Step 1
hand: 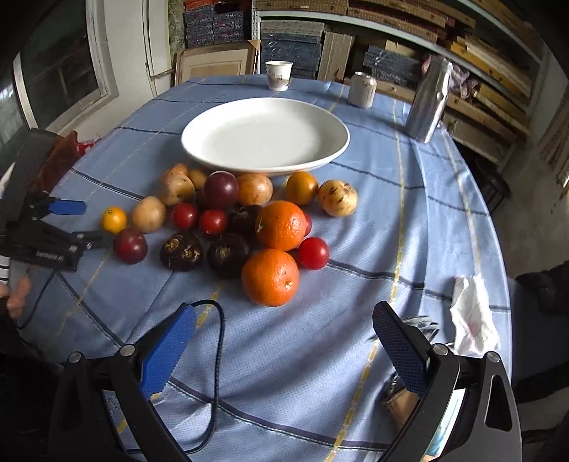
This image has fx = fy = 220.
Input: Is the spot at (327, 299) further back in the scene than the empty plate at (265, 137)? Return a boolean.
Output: false
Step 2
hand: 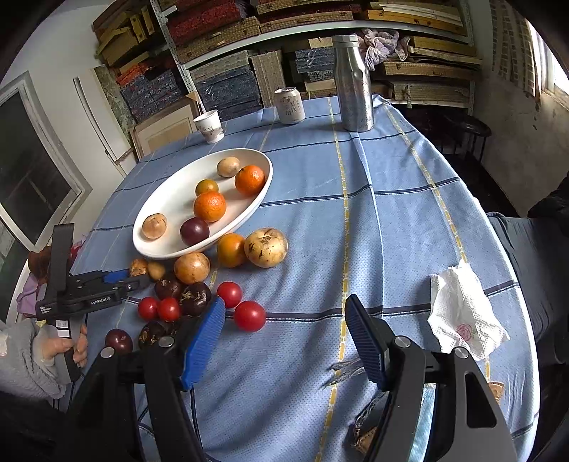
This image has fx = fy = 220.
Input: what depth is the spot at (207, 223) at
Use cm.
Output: around 30.1 cm
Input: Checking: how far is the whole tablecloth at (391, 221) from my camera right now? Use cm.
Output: around 24.1 cm
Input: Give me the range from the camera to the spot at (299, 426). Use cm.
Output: around 13.1 cm
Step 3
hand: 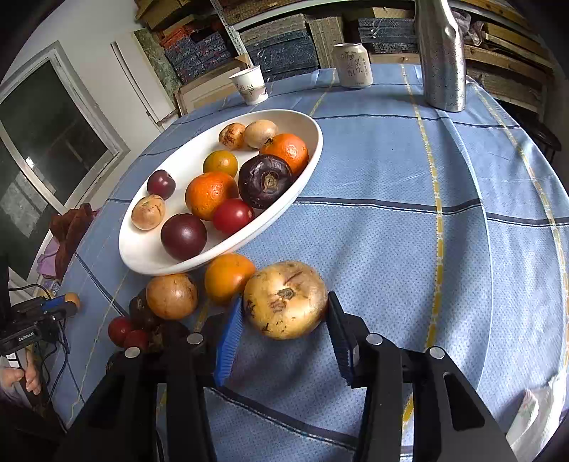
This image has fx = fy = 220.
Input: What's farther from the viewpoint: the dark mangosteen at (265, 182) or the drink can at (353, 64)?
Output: the drink can
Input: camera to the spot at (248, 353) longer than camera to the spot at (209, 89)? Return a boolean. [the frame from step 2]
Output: false
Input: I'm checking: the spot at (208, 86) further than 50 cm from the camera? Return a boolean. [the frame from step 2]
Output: true
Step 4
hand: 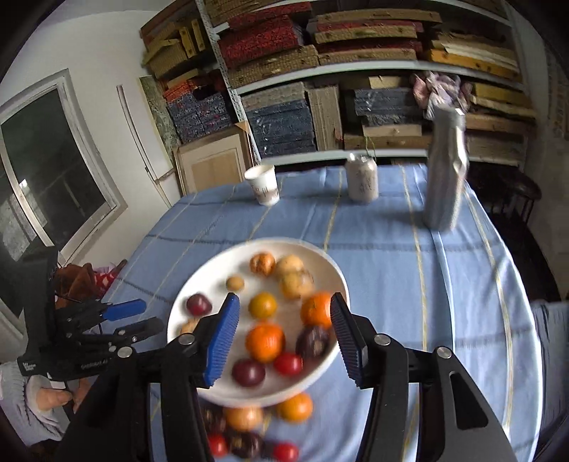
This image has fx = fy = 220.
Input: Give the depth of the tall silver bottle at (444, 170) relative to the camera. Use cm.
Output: around 25.3 cm
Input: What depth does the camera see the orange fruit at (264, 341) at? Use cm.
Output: around 21.6 cm
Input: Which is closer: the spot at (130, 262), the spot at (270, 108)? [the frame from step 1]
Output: the spot at (130, 262)
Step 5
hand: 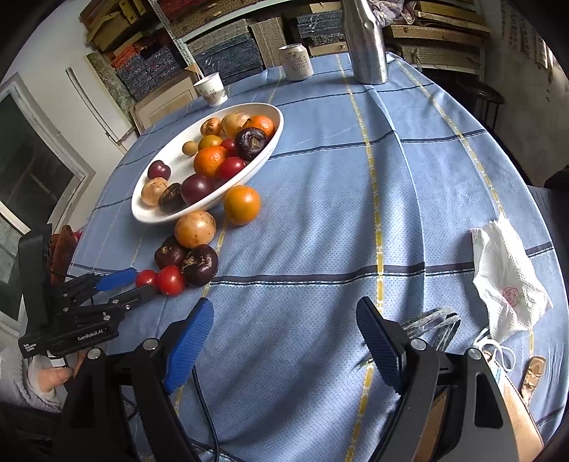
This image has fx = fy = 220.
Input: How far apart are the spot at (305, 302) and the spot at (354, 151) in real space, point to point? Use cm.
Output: around 17.5 cm
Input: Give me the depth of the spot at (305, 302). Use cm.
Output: around 16.2 cm
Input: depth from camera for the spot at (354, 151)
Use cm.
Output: around 22.8 cm
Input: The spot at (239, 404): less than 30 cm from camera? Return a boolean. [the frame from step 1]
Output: true
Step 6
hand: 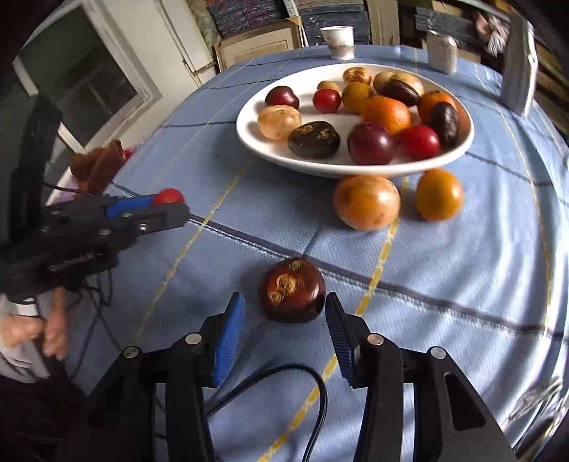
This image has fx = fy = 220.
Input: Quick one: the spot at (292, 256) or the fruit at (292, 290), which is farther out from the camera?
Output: the spot at (292, 256)
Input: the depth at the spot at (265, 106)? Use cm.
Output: around 22.3 cm
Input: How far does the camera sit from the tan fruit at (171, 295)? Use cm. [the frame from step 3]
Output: around 13.6 cm
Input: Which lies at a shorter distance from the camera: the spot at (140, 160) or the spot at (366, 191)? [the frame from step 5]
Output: the spot at (366, 191)
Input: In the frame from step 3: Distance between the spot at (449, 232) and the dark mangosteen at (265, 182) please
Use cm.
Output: around 13.6 cm
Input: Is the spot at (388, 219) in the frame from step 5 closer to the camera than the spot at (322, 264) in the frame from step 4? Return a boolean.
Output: true
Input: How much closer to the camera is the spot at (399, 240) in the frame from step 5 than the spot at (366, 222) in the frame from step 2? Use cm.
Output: 7.9 cm
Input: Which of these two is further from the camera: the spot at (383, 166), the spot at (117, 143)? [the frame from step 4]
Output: the spot at (117, 143)
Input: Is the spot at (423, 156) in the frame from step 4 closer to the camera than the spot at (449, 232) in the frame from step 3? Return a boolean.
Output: false
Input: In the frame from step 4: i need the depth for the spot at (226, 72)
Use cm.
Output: around 97.9 cm
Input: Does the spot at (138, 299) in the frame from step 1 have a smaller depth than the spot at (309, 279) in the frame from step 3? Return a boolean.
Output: false
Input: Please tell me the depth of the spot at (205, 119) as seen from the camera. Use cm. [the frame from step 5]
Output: around 34.4 cm
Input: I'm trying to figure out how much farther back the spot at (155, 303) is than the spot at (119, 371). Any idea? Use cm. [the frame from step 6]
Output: around 12.1 cm
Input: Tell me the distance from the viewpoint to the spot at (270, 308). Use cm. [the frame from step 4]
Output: around 26.3 cm
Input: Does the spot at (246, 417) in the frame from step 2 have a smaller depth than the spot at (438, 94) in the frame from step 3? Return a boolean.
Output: true
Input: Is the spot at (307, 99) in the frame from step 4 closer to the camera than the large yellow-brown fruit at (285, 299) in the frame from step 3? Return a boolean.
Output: false
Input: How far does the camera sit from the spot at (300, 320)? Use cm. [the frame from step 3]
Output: around 10.0 cm
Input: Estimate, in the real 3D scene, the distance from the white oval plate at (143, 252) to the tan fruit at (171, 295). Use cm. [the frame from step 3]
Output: around 9.6 cm
